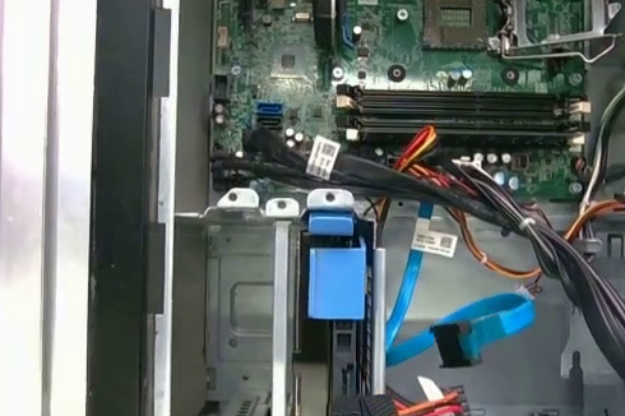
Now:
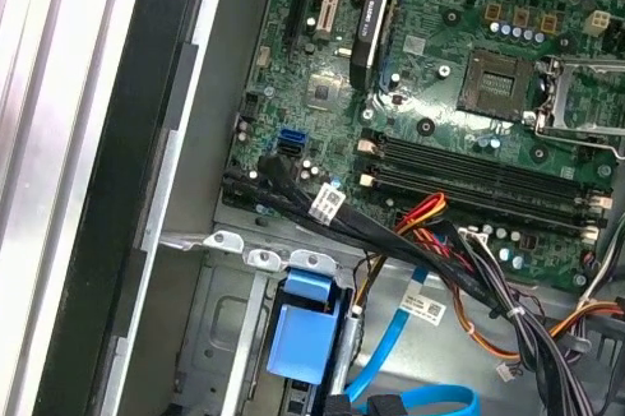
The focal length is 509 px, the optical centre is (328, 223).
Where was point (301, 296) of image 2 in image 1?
[327, 235]
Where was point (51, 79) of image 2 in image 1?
[12, 107]
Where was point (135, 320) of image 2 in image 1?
[169, 295]
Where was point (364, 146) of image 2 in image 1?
[342, 102]
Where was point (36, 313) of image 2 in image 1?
[49, 344]
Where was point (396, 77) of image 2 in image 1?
[357, 29]
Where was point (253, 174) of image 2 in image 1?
[239, 153]
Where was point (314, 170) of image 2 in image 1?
[298, 137]
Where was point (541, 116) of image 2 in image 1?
[505, 39]
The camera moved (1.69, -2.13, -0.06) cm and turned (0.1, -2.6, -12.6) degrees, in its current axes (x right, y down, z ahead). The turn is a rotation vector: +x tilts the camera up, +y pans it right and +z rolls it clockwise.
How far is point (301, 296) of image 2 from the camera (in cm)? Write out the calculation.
In image 1: (327, 235)
Lens distortion: small
Without the rotation = (327, 235) rotated by (-0.1, 2.6, 12.6) degrees = (347, 238)
Parallax in y = 238 - 296 = -58 px
Pixels from centre = 238 - 223 = 15 px
Depth = (focal length * move down - pixels from centre * move ahead) / parallax = (509 * (-2.13) - 15 * (-0.06)) / (-58) = (-1084.17 - (-0.9)) / (-58) = -1083.27 / (-58) = 18.7 cm
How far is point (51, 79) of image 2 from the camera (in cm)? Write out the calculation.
In image 1: (12, 107)
Lens distortion: small
Without the rotation = (12, 107) rotated by (-0.1, 2.6, 12.6) degrees = (75, 49)
Parallax in y = 49 - 79 = -30 px
Pixels from centre = 49 - 223 = -174 px
Depth = (focal length * move down - pixels from centre * move ahead) / parallax = (509 * (-2.13) - (-174) * (-0.06)) / (-30) = (-1084.17 - 10.44) / (-30) = -1094.61 / (-30) = 36.5 cm
